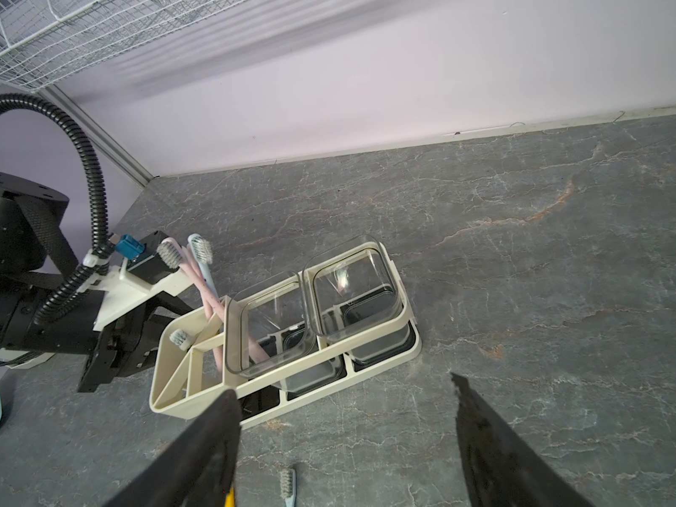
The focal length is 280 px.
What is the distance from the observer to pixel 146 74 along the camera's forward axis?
1.719 ft

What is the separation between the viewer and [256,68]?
0.458 metres

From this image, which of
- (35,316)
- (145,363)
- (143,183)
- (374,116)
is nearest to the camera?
(35,316)

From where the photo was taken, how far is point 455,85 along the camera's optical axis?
1.309 ft

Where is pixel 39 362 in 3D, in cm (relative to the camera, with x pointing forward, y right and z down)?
(51.0, -51.6, 17.5)

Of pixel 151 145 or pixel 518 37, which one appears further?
pixel 151 145

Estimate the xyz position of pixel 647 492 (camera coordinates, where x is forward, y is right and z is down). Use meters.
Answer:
(0.198, 0.218, 0.157)

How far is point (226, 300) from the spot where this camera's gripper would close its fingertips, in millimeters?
203

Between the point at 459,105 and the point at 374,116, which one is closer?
the point at 459,105

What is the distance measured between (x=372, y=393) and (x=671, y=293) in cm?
28.8

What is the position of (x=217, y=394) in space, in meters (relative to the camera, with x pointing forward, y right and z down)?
(0.238, -0.098, 0.108)

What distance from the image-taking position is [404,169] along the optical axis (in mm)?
449

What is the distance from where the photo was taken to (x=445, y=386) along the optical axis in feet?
0.901

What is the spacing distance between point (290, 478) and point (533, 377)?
240 millimetres

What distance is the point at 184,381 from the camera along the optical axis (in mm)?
258

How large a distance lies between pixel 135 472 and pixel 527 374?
1.438ft

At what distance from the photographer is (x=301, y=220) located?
0.471m

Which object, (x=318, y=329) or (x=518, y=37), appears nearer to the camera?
(x=318, y=329)

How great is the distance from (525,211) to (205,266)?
36.1cm

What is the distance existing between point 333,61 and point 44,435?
0.654m

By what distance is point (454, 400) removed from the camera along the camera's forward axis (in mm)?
266

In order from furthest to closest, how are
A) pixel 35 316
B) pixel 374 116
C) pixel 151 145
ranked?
pixel 151 145, pixel 374 116, pixel 35 316

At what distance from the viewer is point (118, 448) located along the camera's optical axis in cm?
36.8

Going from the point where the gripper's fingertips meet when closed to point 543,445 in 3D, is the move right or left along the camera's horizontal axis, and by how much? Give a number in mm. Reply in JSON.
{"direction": "right", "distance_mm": 163}

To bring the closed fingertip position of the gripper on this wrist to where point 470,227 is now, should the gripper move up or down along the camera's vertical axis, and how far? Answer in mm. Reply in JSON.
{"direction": "up", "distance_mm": 79}

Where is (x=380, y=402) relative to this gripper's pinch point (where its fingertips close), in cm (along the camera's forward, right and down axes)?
(19.1, 4.0, 9.1)

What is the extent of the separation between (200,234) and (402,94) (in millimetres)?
427
